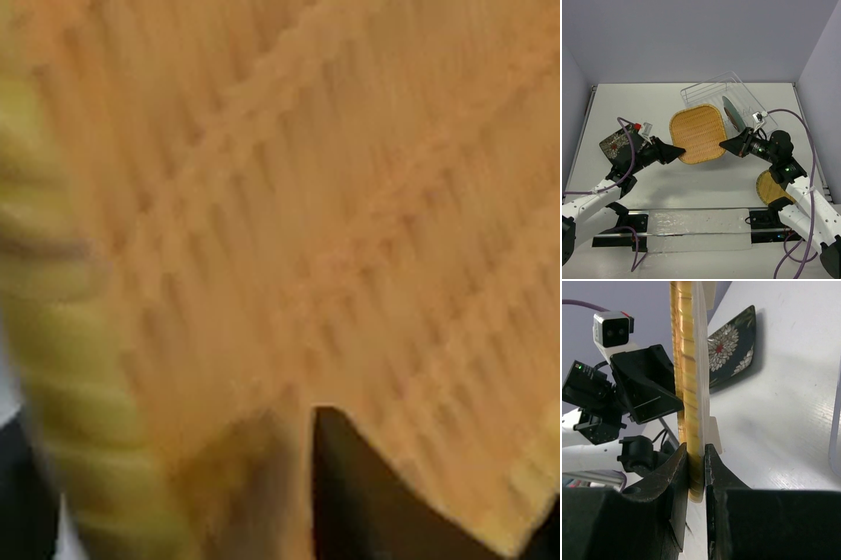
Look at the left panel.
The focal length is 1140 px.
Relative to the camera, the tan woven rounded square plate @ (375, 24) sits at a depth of 16.3 cm.
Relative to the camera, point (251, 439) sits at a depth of 14.2 cm.
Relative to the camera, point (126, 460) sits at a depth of 11.2 cm.
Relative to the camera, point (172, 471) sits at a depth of 12.6 cm.
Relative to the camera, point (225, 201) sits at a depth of 13.8 cm.
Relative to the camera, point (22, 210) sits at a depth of 9.6 cm.
